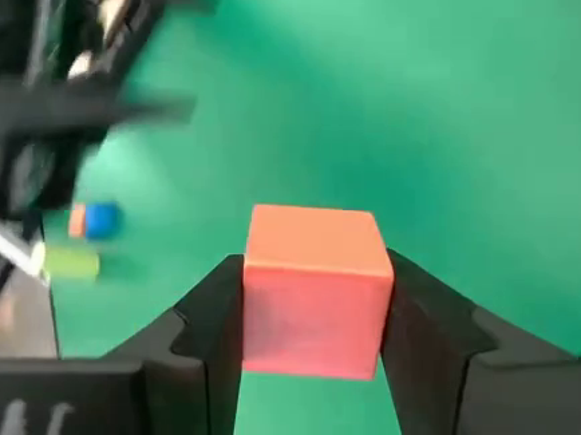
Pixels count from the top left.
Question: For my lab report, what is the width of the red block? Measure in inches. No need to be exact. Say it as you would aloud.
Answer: one inch

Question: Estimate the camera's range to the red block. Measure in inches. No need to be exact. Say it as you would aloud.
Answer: three inches

